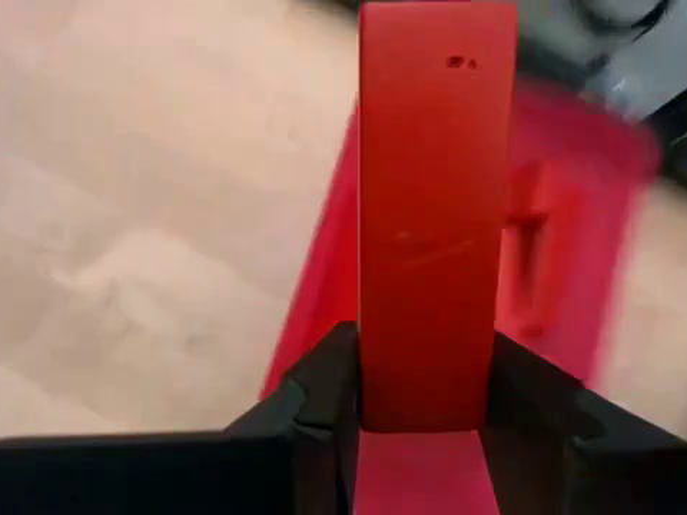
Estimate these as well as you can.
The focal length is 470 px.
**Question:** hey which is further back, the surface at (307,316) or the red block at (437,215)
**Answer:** The surface at (307,316) is the farther one.

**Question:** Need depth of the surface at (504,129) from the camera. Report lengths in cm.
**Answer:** Its depth is about 7.3 cm.

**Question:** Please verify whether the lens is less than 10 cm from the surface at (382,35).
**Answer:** yes

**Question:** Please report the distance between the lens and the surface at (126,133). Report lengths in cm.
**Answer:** The camera is 26.2 cm from the surface at (126,133).

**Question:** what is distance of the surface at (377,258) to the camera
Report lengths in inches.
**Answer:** Roughly 3.1 in.

